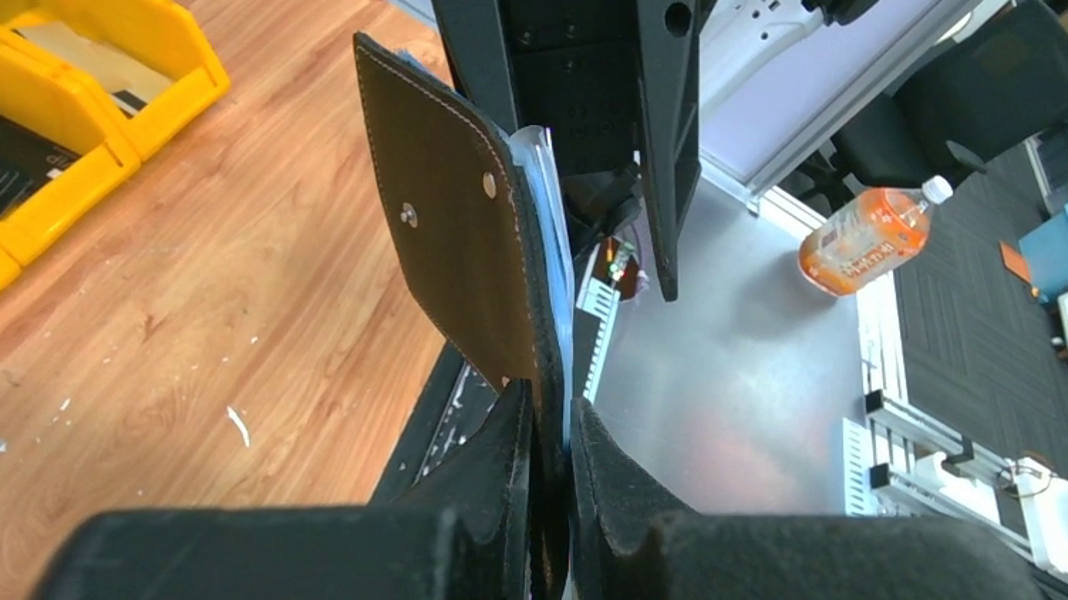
Width across the orange bottle at pixel (872, 236), please.
10.3 cm

